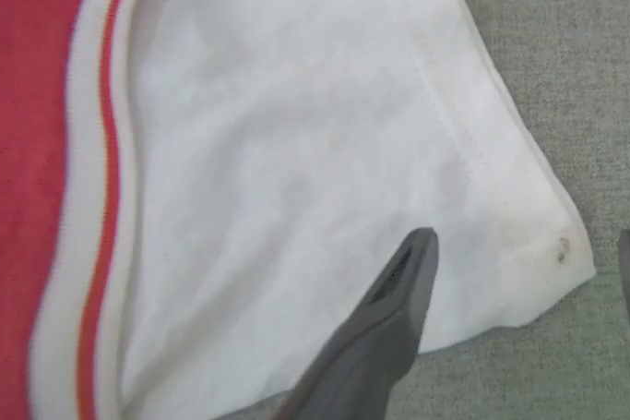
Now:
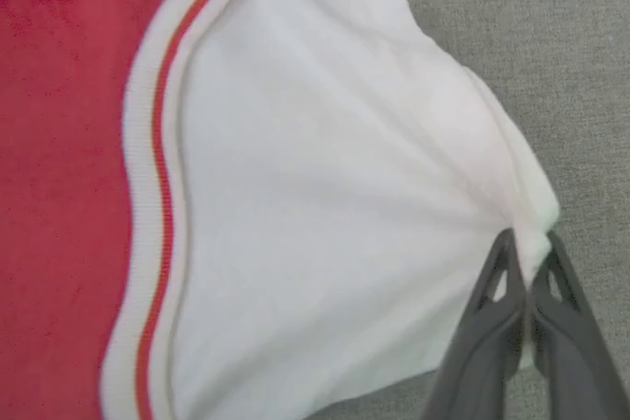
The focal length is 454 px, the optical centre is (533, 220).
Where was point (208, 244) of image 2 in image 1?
[249, 256]
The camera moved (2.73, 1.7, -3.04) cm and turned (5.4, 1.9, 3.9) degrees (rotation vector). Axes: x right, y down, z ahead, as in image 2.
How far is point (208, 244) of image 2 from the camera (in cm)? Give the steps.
Same point in image 1: (249, 256)
Lens distortion: small
With the camera's turn undone = (249, 256) rotated by (-5.4, -1.9, -3.9) degrees = (228, 321)
Disparity in y = 321 - 244 = 77 px
Pixels from centre = 321 - 220 = 101 px
Depth = (focal length × move down - pixels from centre × move ahead) / disparity = (454 × 1.7 - 101 × (-3.04)) / 77 = (771.8 - (-307.04)) / 77 = 1078.84 / 77 = 14.0 cm
